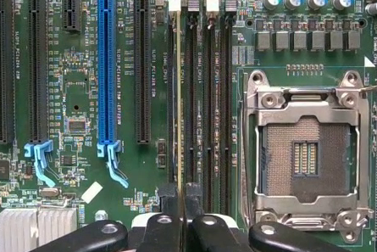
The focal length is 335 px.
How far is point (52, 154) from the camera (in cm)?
19.9
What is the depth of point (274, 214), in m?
0.194
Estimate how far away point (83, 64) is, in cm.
19.8
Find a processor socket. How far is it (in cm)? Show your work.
Pixel: (307, 158)
Edges: (241, 156), (369, 157)
Apparent span = sqrt((369 - 241)**2 + (157 - 156)**2) = 128 px
Real span ~ 7.6 cm
Distance from the camera = focal length * real span / apparent span = 335 * 7.6 / 128 = 19.9 cm
